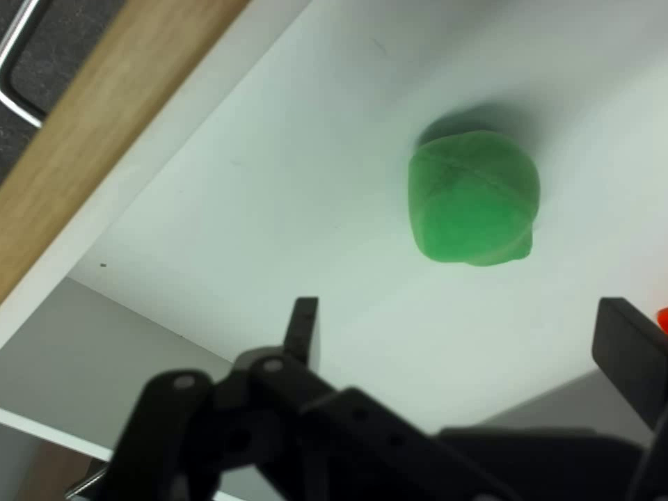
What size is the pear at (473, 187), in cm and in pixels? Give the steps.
Real size ≈ 6.5 cm
Endpoints: (473, 129), (473, 265)
Apparent size = 265 − 129 = 136 px
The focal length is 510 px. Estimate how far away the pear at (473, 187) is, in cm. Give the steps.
Depth = focal length × real size / apparent size = 510 × 6.5 / 136 = 24.4 cm
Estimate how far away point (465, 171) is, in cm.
22.6
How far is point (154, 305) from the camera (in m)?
0.344
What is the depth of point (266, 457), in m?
0.116
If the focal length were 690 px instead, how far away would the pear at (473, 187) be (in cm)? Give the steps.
Depth = focal length × real size / apparent size = 690 × 6.5 / 136 = 33.0 cm
